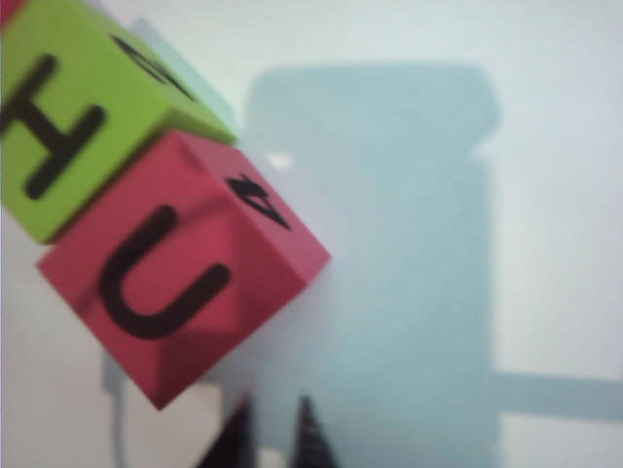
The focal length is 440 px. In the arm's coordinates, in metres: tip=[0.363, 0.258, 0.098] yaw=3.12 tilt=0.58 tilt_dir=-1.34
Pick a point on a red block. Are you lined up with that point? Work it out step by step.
Red block: at (189, 253)
Where the gripper would land: (321, 341)
Gap right in the image ~ -0.024 m
Gap up in the image ~ 0.031 m
Image right, in the arm's axes = (cos(yaw), sin(yaw)) = (cos(3.12), sin(3.12)) = (-1.000, 0.022)
Image up, in the arm's axes = (-sin(yaw), cos(yaw)) = (-0.022, -1.000)
Move = gap right * image right + gap up * image up = -0.024 * (-1.000, 0.022) + 0.031 * (-0.022, -1.000) = (0.023, -0.032) m
New position = tip + move = (0.363, 0.258) + (0.023, -0.032) = (0.386, 0.226) m
Distance to move = sqrt(0.023**2 + (-0.032)**2) = 0.039 m
Lined up (within 0.02 m)? 0.039 >= 0.02, so no
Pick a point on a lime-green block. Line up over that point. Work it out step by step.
Lime-green block: at (90, 95)
Where the gripper would land: (321, 341)
Gap right in the image ~ -0.052 m
Gap up in the image ~ 0.071 m
Image right, in the arm's axes = (cos(yaw), sin(yaw)) = (cos(3.12), sin(3.12)) = (-1.000, 0.022)
Image up, in the arm's axes = (-sin(yaw), cos(yaw)) = (-0.022, -1.000)
Move = gap right * image right + gap up * image up = -0.052 * (-1.000, 0.022) + 0.071 * (-0.022, -1.000) = (0.050, -0.072) m
New position = tip + move = (0.363, 0.258) + (0.050, -0.072) = (0.413, 0.186) m
Distance to move = sqrt(0.050**2 + (-0.072)**2) = 0.088 m
Lined up to begin with (within 0.02 m)? 0.088 >= 0.02, so no
